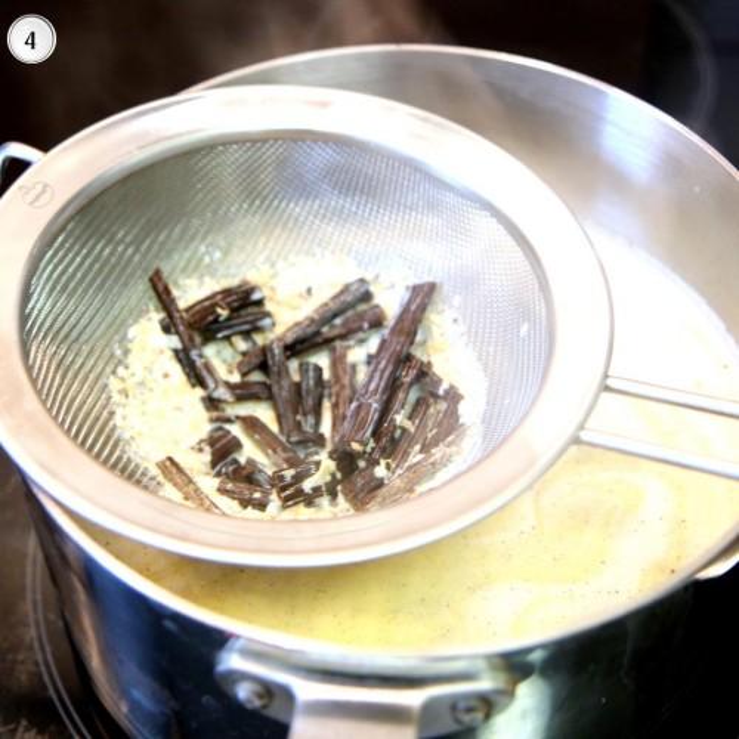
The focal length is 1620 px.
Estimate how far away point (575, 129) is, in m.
0.489
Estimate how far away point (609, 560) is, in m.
0.413
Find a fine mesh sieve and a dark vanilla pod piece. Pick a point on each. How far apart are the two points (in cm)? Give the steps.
Fine mesh sieve: pixel (280, 228), depth ~ 49.4 cm
Dark vanilla pod piece: pixel (383, 371), depth ~ 45.2 cm
Offset in the image plane ~ 5.4 cm
Depth offset = 49.4 - 45.2 = 4.2 cm
Total distance = sqrt(offset in the image plane**2 + depth offset**2) = sqrt(5.4**2 + 4.2**2) = 6.8 cm
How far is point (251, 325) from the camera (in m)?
0.470
